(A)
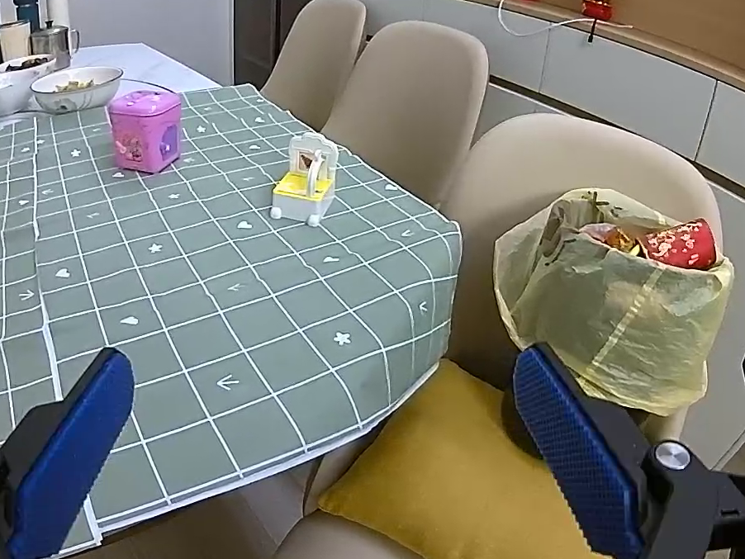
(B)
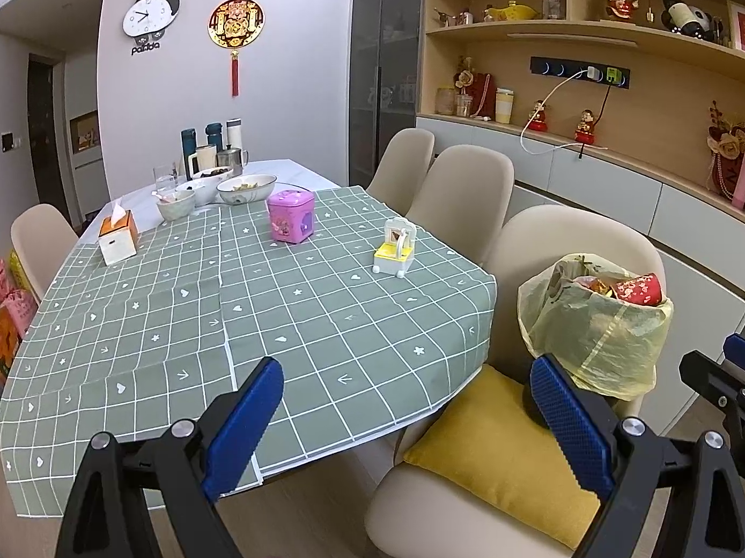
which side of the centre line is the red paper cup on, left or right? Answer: right
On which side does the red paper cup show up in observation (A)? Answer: right
